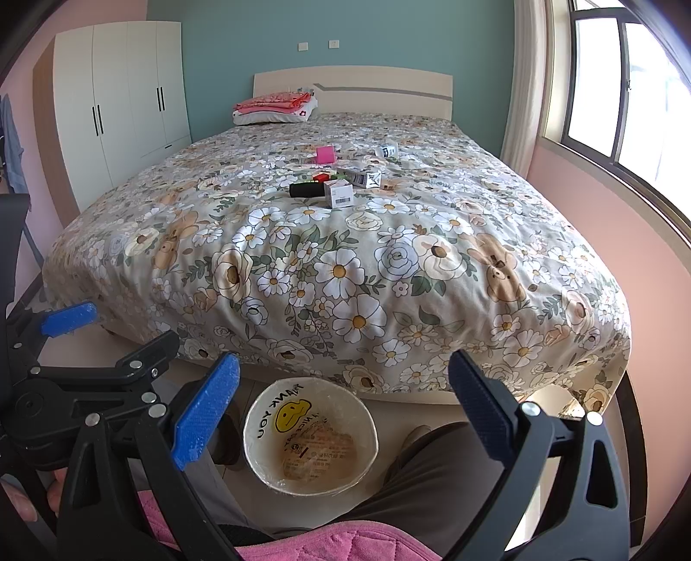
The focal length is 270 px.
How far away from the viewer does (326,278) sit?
1.255 ft

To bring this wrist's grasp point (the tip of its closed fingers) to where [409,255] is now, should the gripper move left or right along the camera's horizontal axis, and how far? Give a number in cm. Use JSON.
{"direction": "right", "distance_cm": 9.5}

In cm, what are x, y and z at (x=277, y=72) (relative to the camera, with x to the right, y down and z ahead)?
(-59.2, -190.6, 179.1)

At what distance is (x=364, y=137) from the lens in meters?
1.168

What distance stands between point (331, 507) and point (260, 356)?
1.480 ft

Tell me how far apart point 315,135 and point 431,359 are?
123.9 centimetres

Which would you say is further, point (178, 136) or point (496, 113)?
point (178, 136)

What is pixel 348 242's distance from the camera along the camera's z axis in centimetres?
40.0

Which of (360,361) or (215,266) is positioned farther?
(360,361)

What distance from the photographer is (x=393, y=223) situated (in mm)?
438

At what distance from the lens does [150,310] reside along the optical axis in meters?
0.437

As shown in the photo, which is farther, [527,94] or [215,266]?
[527,94]

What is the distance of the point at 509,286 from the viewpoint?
0.347 m

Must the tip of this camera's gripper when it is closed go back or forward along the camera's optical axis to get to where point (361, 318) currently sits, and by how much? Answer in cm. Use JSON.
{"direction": "forward", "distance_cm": 24.4}

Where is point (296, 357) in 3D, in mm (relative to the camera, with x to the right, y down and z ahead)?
(-81, 129, 441)

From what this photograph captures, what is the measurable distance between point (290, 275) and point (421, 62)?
2.329m

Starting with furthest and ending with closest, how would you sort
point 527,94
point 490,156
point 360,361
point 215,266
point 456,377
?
point 527,94 → point 490,156 → point 360,361 → point 215,266 → point 456,377

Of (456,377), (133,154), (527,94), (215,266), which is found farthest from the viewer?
(133,154)

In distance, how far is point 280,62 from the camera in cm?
174.7

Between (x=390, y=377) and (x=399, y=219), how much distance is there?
0.913 feet

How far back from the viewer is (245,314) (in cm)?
40.7

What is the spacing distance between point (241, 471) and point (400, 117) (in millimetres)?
2350

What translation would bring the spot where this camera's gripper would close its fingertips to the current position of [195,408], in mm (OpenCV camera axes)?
(-53, 8, -54)

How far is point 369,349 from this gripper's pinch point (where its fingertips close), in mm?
292

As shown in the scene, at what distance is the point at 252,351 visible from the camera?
0.495 m

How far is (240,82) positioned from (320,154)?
2.135 meters

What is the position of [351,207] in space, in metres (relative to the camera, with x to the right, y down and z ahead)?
(0.017, -0.144, 0.493)
